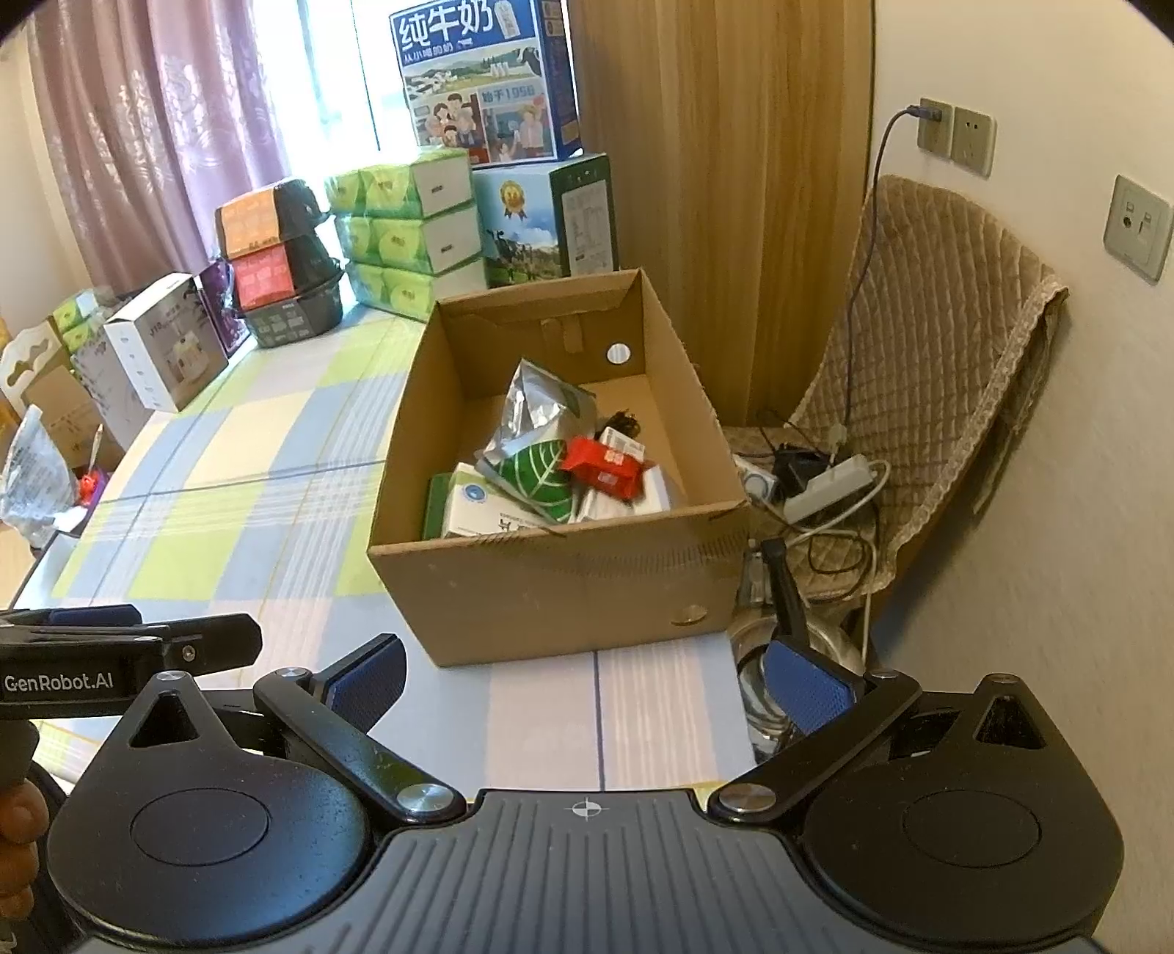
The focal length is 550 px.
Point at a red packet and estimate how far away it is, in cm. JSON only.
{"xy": [605, 466], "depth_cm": 38.9}
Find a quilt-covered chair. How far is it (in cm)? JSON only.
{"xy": [939, 367], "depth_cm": 60.3}
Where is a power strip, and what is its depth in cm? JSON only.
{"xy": [829, 488], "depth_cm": 77.0}
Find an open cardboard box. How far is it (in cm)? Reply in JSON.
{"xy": [558, 587], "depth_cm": 31.6}
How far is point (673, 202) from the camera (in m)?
0.785
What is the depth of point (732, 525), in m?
0.291
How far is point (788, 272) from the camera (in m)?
0.886
